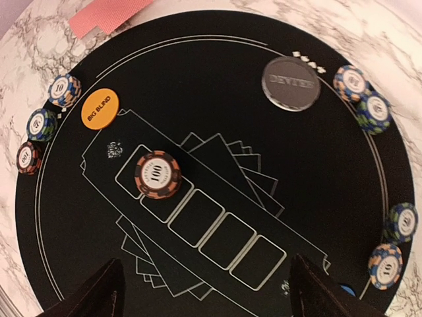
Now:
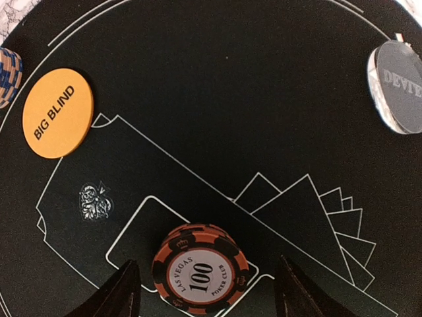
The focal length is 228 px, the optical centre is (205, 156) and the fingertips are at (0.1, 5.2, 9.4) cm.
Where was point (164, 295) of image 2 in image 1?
[138, 184]
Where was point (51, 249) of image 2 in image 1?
[85, 178]
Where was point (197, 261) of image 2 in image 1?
[155, 164]
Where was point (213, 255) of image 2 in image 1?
[162, 161]
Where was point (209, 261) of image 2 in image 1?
[160, 164]
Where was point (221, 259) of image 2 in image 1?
[166, 163]
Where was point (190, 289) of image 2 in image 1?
[151, 180]
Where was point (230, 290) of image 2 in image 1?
[169, 181]
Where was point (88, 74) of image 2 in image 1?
[117, 91]
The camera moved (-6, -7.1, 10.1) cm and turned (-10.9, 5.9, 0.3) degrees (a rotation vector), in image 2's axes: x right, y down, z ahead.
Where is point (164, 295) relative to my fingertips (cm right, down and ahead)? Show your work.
Same point in image 1: (138, 184)
Lens distortion: too large to triangulate
Estimated depth ~ 8.4 cm
Right of the camera ~ -1.8 cm
Down from the camera ~ 5.9 cm
Offset = (right, down, depth) - fingertips = (-1.8, 5.9, 8.4) - (0.1, 5.2, 9.4) = (-1.9, 0.7, -1.0) cm
Is that point where the fingertips would close? yes
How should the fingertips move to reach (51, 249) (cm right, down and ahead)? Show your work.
Same point in image 1: (85, 178)
Lens distortion: too large to triangulate
Estimated depth ~ 10.4 cm
Right of the camera ~ -9.0 cm
Down from the camera ~ 5.4 cm
Offset = (right, down, depth) - fingertips = (-9.0, 5.4, 10.4) - (0.1, 5.2, 9.4) = (-9.1, 0.2, 1.0) cm
Is that point where the fingertips would close? no
